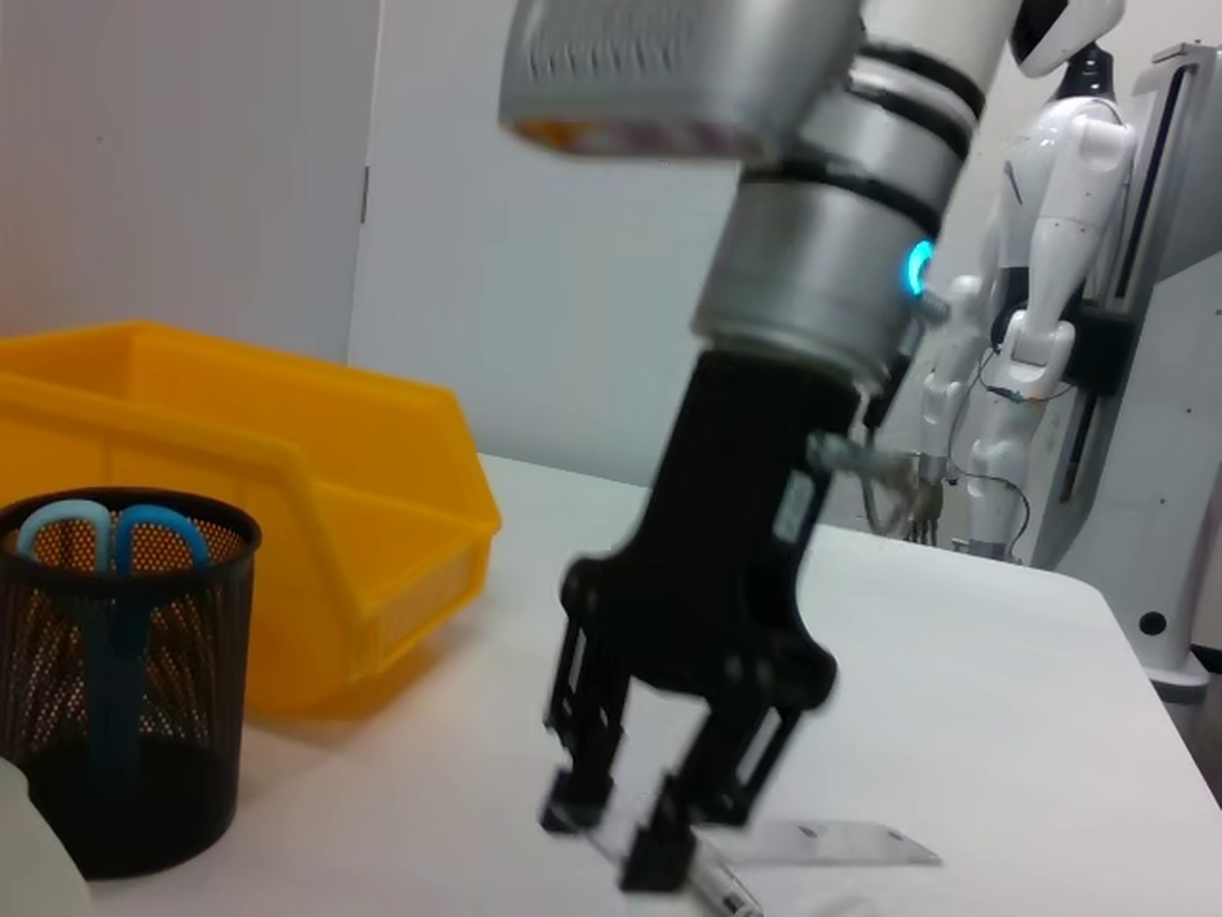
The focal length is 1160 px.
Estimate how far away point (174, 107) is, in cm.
66.0
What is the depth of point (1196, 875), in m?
0.47
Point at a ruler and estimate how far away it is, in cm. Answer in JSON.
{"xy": [841, 843], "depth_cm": 45.6}
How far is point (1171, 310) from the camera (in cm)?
198.3
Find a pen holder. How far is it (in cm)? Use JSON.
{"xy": [125, 747], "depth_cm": 36.5}
